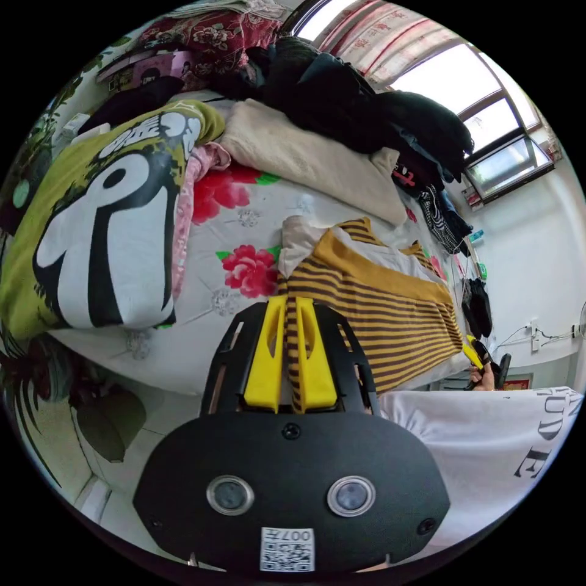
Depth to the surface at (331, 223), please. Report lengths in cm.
The camera is separated from the surface at (331, 223) by 31.7 cm.

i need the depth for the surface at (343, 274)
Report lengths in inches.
Relative to the camera, the surface at (343, 274) sits at a depth of 10.5 in.

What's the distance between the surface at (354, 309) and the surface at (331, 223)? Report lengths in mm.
The surface at (354, 309) and the surface at (331, 223) are 174 mm apart.

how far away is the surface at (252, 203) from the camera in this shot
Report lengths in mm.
In this image, the depth of the surface at (252, 203) is roughly 251 mm.

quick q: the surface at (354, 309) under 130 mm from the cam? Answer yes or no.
no

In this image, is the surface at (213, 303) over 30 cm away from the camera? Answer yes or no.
no

